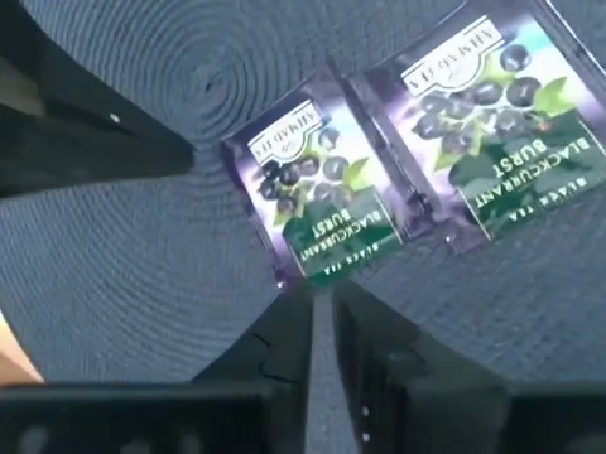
The picture puts the surface at (x=202, y=87) at a depth of 18.9 cm.
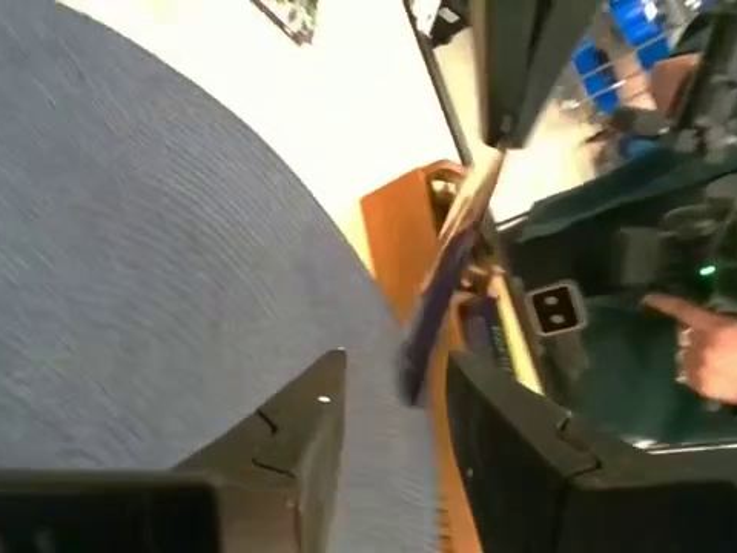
The picture puts the surface at (x=496, y=42) at a depth of 11.8 cm.
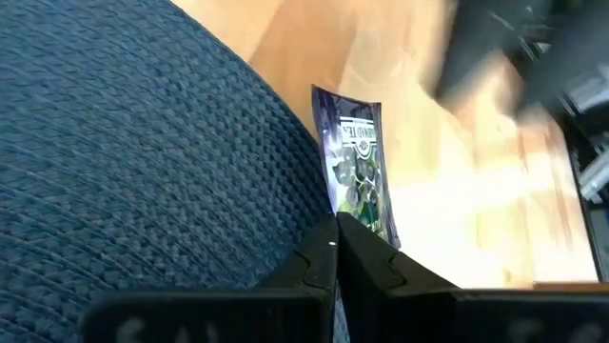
The picture puts the surface at (x=412, y=275) at a depth of 6.4 cm.
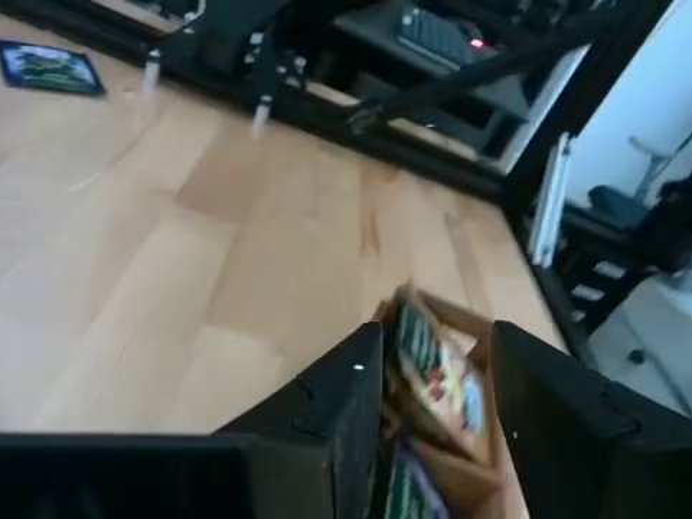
The picture puts the surface at (x=353, y=251) at a depth of 37.1 cm.
